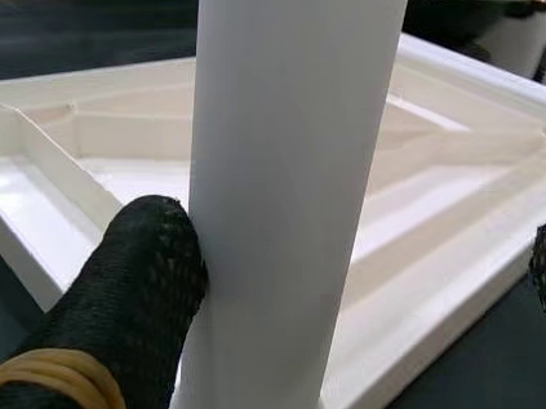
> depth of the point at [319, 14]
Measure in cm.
About 7.6 cm.
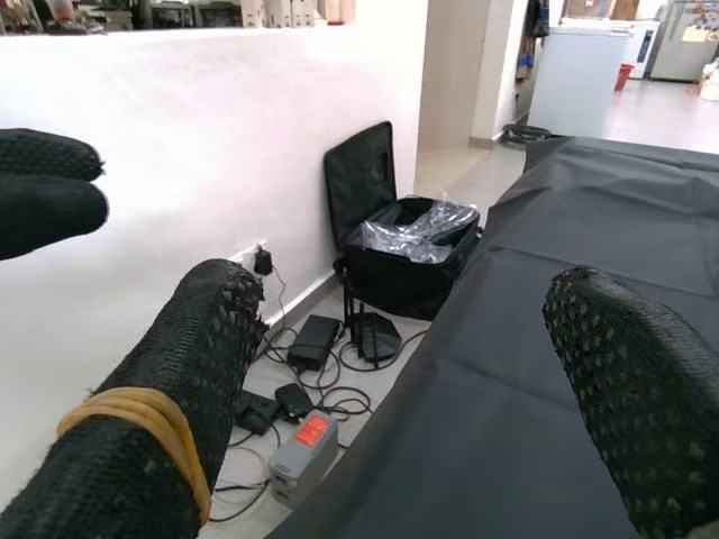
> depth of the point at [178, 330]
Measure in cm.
About 7.2 cm.
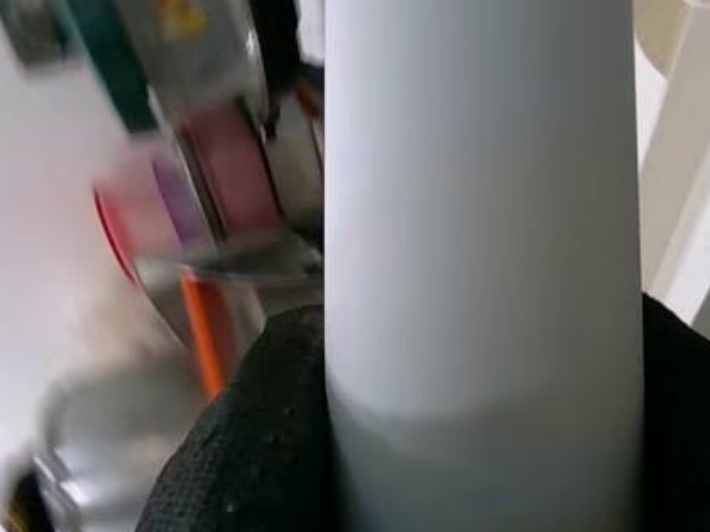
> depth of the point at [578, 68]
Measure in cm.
About 6.6 cm.
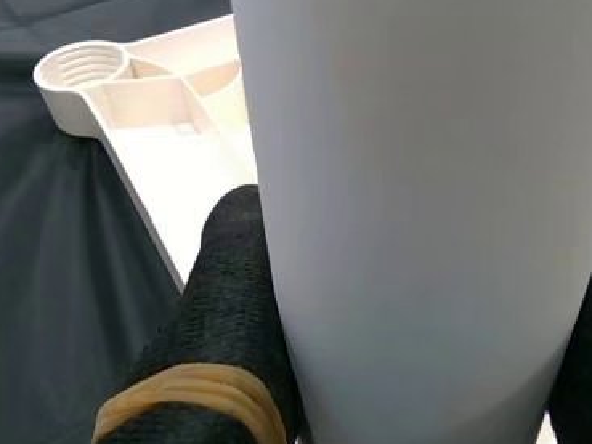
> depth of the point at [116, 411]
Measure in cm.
About 5.9 cm.
